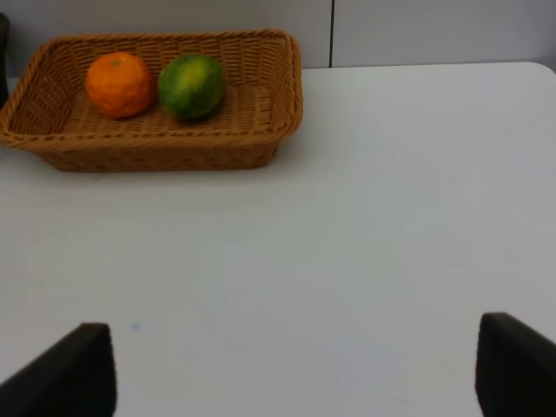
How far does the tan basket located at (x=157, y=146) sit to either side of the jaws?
Should be 11.3 centimetres left.
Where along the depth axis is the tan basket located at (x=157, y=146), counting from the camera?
48.5 centimetres from the camera.
